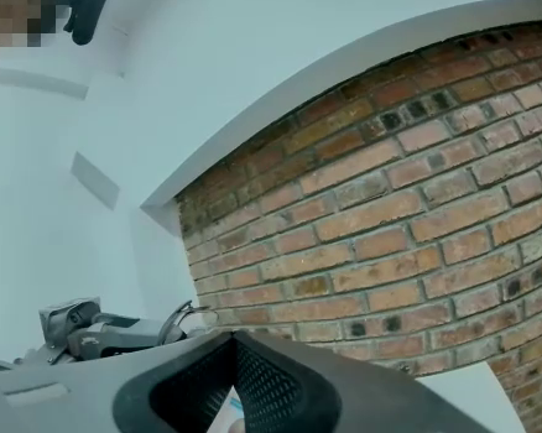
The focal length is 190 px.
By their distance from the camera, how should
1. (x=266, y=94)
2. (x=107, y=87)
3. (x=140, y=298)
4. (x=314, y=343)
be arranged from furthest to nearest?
1. (x=107, y=87)
2. (x=140, y=298)
3. (x=314, y=343)
4. (x=266, y=94)

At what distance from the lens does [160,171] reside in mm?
495

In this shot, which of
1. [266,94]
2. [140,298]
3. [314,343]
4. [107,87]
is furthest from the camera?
[107,87]

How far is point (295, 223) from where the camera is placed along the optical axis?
46.4 centimetres

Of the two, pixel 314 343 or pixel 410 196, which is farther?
pixel 314 343

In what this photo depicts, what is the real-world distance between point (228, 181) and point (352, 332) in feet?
1.74

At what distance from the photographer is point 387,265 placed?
1.180ft

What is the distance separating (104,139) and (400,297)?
1.11m

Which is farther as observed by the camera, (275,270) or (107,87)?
(107,87)

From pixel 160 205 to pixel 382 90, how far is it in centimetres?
77.8

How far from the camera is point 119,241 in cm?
50.5

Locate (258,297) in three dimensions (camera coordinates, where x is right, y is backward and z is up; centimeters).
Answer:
(-3.2, -49.0, -22.6)

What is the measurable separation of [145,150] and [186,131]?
0.721 ft

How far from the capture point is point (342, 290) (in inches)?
15.50

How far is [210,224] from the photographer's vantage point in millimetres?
600

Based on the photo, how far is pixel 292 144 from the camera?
1.585 ft

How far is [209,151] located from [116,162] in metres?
0.43

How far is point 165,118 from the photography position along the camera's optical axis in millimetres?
491

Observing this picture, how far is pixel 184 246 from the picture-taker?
0.66m

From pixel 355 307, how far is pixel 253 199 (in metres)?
0.37

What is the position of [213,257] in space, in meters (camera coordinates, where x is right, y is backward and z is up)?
(-0.188, -0.584, -0.136)

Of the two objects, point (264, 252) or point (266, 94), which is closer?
point (266, 94)

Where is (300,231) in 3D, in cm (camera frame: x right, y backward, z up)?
(7.1, -45.6, -3.7)
